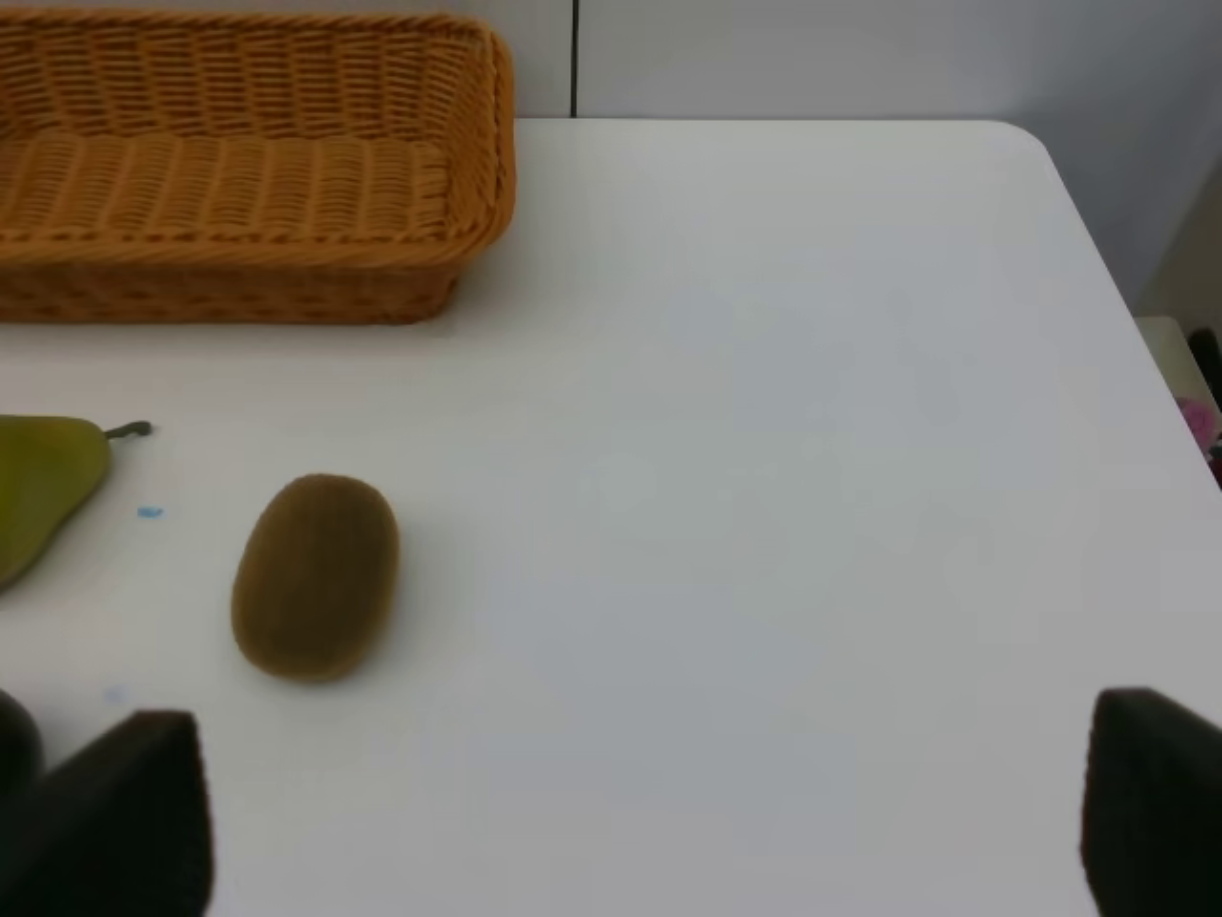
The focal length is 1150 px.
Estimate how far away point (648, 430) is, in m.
0.517
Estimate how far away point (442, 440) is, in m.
0.509
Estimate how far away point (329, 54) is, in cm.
61.5
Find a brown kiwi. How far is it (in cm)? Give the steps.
Location: (319, 562)
Edge pixels: (295, 679), (335, 476)
Size in the image = √((335 - 295)² + (679 - 476)²) = 207 px
Physical size ≈ 7.8 cm
Depth = focal length × physical size / size in the image = 1150 × 7.8 / 207 = 43.3 cm
